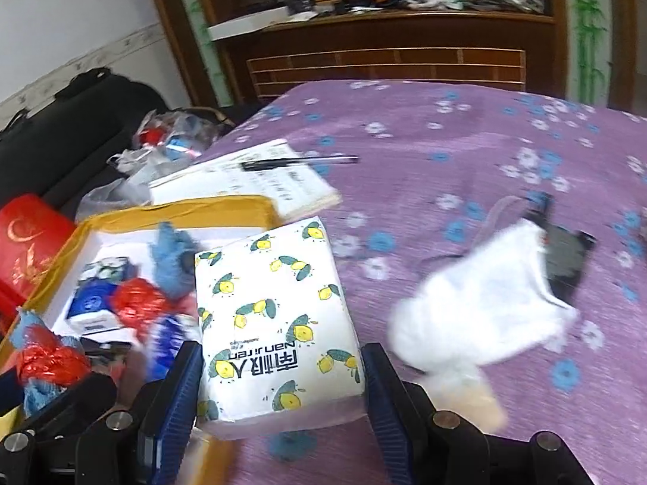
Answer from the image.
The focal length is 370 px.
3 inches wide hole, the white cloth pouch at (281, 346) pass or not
yes
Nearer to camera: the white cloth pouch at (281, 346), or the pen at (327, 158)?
the white cloth pouch
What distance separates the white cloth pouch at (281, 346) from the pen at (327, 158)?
348 millimeters
